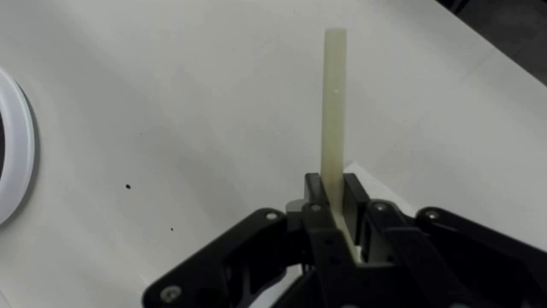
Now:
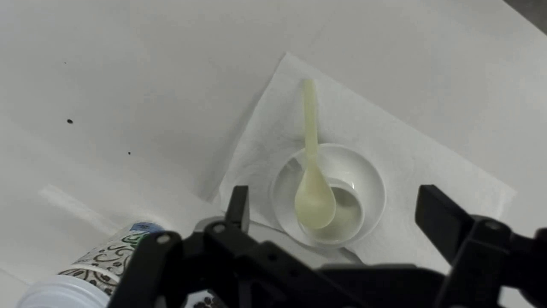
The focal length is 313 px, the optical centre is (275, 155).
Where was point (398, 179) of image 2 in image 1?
out of view
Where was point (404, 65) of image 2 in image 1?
[493, 199]
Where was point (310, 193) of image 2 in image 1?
out of view
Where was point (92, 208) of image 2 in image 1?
[120, 279]
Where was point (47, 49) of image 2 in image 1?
[130, 118]
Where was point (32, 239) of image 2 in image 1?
[56, 296]
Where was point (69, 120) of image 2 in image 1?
[128, 186]
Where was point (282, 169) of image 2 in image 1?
hidden
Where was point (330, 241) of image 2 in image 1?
out of view
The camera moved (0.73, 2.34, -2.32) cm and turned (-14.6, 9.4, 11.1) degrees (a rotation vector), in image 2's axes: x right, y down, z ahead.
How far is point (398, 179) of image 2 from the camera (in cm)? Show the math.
In image 1: out of view, so can't triangulate
Depth: about 33.3 cm
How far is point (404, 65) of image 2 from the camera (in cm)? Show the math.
In image 1: (493, 199)
Lens distortion: small
Corrected for the turn = (493, 199) rotated by (14.6, -9.4, -11.1) degrees = (423, 84)
Parallax in x = 423 - 404 = 19 px
Pixels from centre = 423 - 275 = 148 px
Depth = (focal length * move right - pixels from centre * move ahead) / parallax = (313 * 0.73 - 148 * (-2.32)) / 19 = (228.49 - (-343.36)) / 19 = 571.85 / 19 = 30.1 cm
